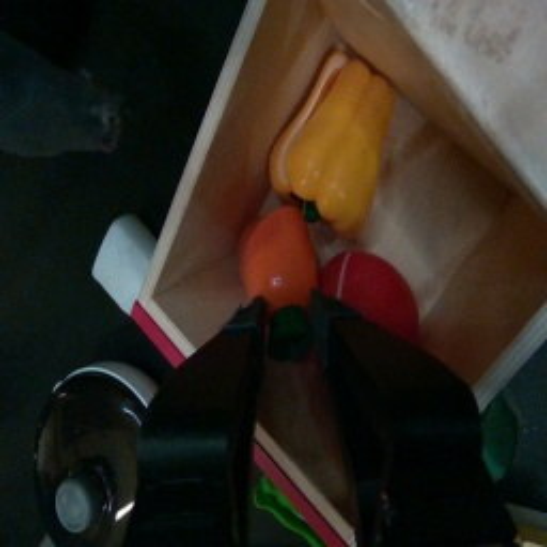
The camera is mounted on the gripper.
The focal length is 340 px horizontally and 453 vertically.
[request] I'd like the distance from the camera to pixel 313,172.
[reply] 0.142 m
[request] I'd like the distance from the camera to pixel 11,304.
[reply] 0.290 m
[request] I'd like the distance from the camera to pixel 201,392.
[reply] 0.080 m
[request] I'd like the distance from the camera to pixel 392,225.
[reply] 0.183 m
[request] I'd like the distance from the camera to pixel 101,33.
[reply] 0.242 m
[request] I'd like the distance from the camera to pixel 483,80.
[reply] 0.076 m
